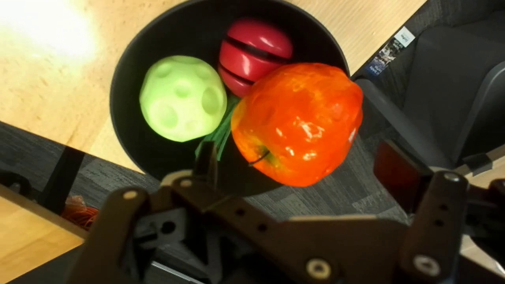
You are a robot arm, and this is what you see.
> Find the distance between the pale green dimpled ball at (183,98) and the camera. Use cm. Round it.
I'd estimate 23 cm.
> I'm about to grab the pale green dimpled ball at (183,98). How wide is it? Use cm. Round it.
Maybe 7 cm.
